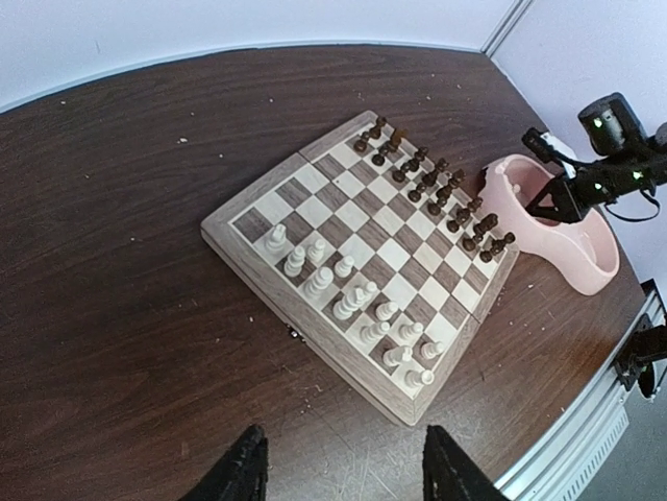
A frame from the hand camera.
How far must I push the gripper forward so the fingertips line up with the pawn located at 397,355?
Along where the gripper points, the separation between its tips and the pawn located at 397,355 is 178 mm.
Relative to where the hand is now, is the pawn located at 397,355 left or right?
The pawn located at 397,355 is positioned to the gripper's right.
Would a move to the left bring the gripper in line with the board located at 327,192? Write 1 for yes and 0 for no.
1
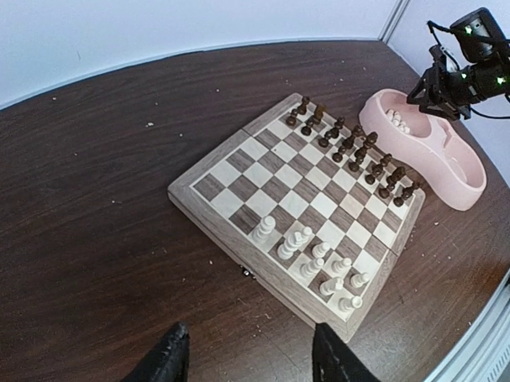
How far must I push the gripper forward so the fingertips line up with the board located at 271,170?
Along where the gripper points, the separation between its tips and the board located at 271,170 is 296 mm.
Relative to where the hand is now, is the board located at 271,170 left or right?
The board located at 271,170 is positioned to the gripper's right.
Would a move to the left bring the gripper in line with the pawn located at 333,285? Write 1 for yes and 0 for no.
0
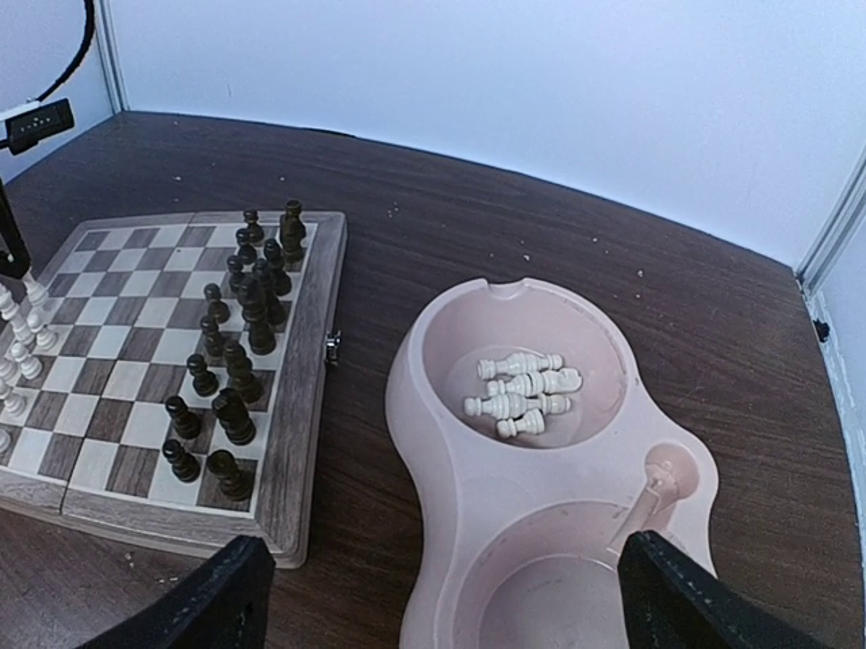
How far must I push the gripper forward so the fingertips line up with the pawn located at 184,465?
Along where the gripper points, the separation between its tips and the pawn located at 184,465 is 92 mm.
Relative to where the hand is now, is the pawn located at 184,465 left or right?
The pawn located at 184,465 is positioned to the gripper's left.
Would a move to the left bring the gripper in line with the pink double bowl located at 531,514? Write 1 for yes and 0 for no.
0
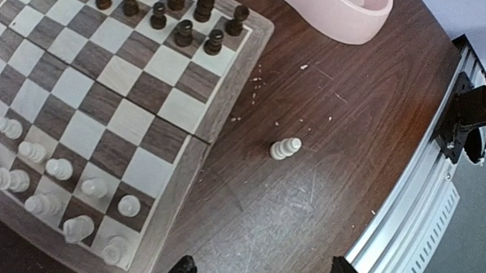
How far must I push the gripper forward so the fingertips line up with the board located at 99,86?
Along where the gripper points, the separation between its tips and the board located at 99,86 is 129 mm.
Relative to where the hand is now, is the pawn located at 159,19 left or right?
The pawn located at 159,19 is positioned to the gripper's left.
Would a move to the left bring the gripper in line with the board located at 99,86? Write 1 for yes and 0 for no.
1
